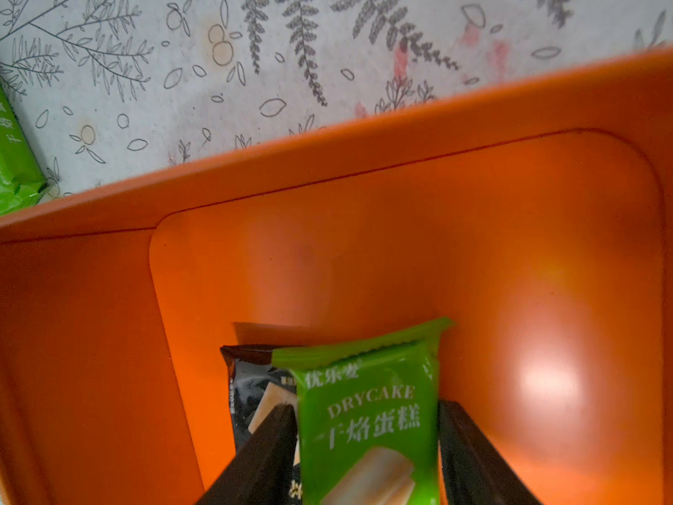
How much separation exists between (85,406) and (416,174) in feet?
0.451

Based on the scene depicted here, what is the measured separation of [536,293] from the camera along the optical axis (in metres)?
0.082

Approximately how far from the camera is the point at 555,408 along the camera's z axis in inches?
3.37

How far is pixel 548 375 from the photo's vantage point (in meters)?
0.085

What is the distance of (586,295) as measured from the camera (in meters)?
0.077

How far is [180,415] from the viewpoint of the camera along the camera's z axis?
0.140 meters

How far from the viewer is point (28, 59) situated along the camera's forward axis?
0.144 m

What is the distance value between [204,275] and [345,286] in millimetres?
63

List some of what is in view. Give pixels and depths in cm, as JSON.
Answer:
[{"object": "black cookie packet", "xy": [250, 384], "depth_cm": 10.8}, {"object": "green cookie packet", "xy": [372, 436], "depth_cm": 8.0}]

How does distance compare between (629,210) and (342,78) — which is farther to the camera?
(342,78)

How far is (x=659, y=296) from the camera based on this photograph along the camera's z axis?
7.1 cm

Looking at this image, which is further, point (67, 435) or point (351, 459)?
point (67, 435)

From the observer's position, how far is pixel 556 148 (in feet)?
0.245

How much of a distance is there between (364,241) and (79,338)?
10.6cm

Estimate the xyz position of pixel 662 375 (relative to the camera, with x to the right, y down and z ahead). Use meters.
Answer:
(0.094, 0.033, 0.073)

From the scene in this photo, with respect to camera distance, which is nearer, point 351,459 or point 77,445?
point 351,459

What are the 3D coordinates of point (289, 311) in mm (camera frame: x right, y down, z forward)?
(-18, 22, 114)

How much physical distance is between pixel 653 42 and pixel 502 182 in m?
0.047
